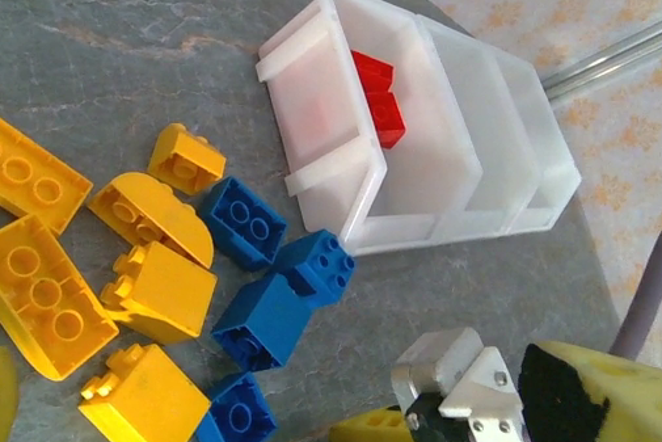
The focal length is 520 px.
Teleop check: in the wrist view, should I jog up or down to line up with the yellow brick @ (143, 404), and how far in m? Leave out the unit. Count up as positive. Answer: -0.102
How far is the yellow brick @ (143, 404) in front of your fingers, counting only the gripper's forward direction in m? Leave out the unit. Answer: 0.079
gripper has to go right for the yellow brick @ (143, 404)? Yes or no? Answer: no
